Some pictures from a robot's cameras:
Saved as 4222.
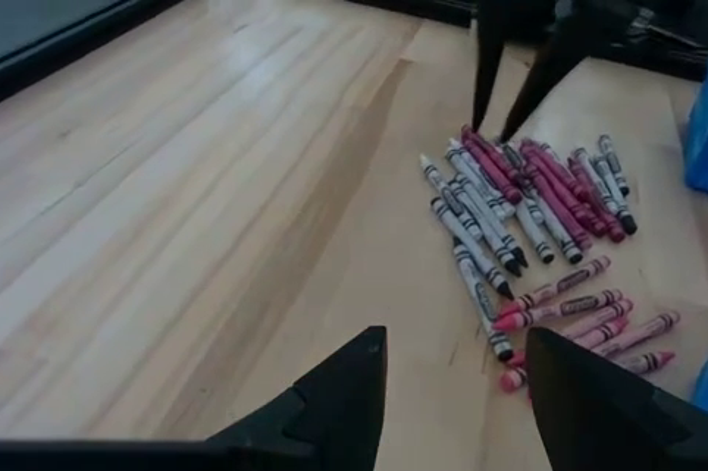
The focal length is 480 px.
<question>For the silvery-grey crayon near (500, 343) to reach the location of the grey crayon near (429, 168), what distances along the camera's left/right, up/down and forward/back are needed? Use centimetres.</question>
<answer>left 3.5, up 11.3, forward 9.5</answer>
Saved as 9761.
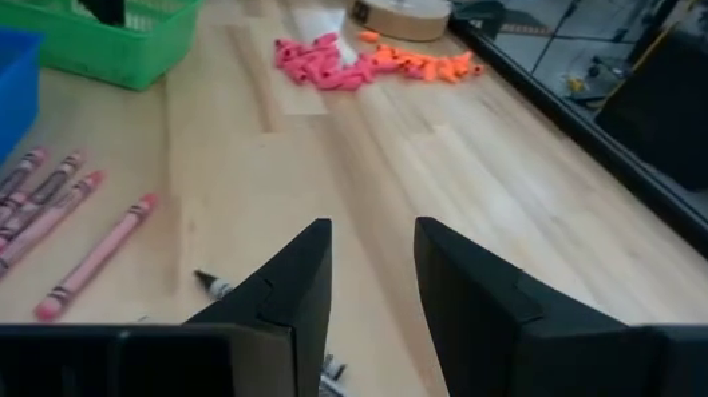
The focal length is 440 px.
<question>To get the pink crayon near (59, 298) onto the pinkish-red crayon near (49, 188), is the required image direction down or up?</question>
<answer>up</answer>
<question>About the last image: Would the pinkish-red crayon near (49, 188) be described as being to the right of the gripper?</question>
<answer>no</answer>
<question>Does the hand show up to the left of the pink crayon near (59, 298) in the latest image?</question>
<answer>no</answer>
